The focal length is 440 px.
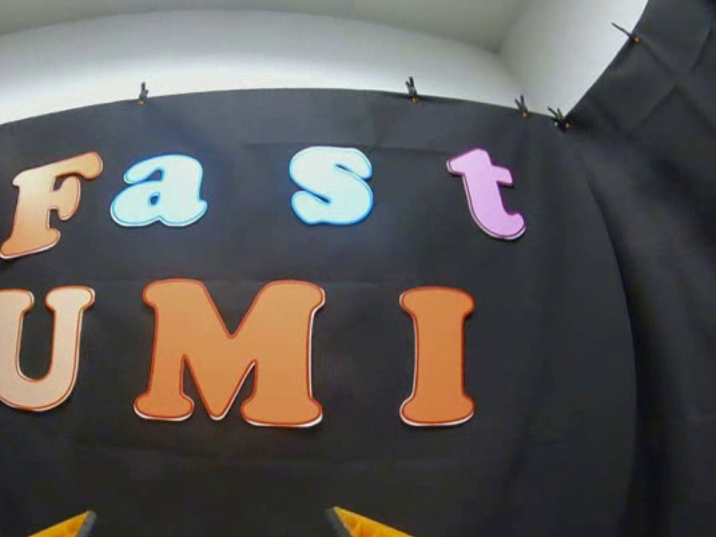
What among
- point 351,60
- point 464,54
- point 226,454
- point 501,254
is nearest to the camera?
point 226,454

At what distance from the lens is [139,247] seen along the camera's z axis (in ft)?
2.93

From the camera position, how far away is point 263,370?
79.8 cm

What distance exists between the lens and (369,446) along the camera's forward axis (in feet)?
2.52

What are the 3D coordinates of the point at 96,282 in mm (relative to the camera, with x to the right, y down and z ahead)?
(-569, 21, 845)

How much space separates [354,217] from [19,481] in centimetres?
102.3

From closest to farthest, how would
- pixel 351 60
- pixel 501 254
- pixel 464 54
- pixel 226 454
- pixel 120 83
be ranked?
pixel 226 454
pixel 501 254
pixel 120 83
pixel 351 60
pixel 464 54

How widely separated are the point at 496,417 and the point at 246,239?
0.68m

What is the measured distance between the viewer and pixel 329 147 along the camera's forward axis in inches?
41.64

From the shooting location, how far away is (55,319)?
0.79 m

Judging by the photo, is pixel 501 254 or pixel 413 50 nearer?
pixel 501 254

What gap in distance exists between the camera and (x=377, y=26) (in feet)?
6.24

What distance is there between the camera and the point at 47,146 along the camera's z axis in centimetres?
102.9

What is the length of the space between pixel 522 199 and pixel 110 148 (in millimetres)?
1082

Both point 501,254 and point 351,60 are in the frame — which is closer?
point 501,254

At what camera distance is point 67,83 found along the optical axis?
1.36 metres

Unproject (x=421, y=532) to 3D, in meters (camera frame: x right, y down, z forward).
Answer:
(0.168, 0.564, 0.709)

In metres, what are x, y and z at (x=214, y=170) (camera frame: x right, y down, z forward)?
(-0.328, -0.281, 1.000)

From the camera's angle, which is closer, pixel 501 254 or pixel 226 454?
pixel 226 454

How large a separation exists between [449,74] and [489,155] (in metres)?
0.99

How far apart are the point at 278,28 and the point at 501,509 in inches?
84.45

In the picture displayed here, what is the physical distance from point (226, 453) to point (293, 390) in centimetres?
18.8

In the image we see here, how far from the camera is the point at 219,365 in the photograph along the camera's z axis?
0.79 meters
